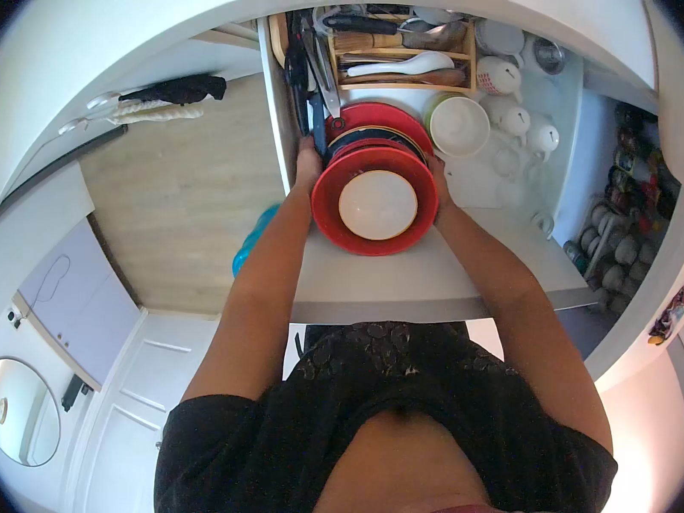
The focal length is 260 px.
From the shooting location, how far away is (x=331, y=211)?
0.41 m

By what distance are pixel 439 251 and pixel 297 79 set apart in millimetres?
371

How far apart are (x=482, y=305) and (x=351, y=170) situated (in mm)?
271

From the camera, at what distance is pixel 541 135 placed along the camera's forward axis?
1.172 feet

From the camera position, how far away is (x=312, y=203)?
391 millimetres

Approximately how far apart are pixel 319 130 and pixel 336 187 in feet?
0.37

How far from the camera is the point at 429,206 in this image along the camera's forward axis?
389 millimetres

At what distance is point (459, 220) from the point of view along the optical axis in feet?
1.23

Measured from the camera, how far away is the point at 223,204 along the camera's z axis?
1.14 metres

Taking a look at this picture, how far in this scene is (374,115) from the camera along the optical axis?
405 mm

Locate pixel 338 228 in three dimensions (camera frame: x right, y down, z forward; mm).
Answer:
(-6, -44, 424)

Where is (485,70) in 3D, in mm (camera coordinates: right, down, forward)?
(244, -316, 313)

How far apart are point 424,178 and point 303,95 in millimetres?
239

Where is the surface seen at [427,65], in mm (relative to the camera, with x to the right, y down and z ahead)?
(148, -330, 348)

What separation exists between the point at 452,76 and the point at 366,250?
356mm

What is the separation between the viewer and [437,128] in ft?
1.59

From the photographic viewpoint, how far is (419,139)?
16.65 inches
